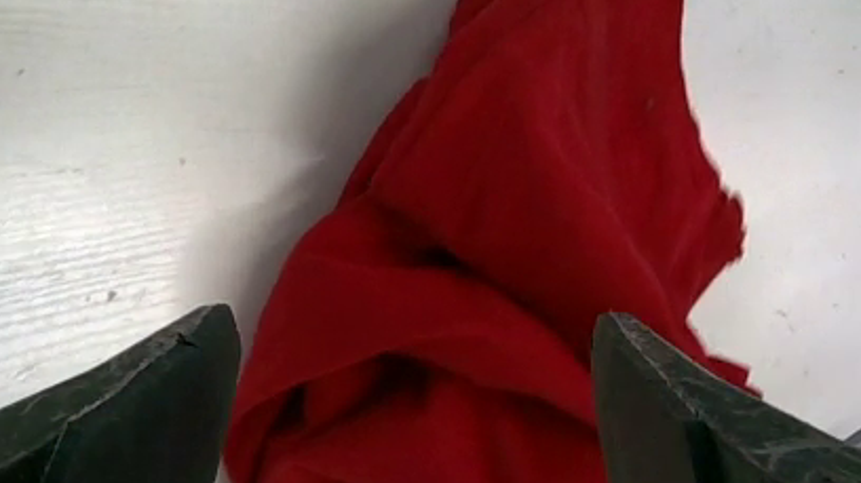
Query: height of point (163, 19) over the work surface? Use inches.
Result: 0.0
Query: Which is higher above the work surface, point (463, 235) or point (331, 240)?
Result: point (463, 235)
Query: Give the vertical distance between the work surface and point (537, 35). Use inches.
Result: 2.0
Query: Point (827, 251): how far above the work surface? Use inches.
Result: 0.0
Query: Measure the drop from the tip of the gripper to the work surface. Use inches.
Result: 5.3
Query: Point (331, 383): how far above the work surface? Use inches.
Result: 1.6
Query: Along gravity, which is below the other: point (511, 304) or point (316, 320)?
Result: point (316, 320)
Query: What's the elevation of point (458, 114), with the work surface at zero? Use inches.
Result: 2.2
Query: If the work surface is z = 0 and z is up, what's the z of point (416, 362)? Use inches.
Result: 2.2
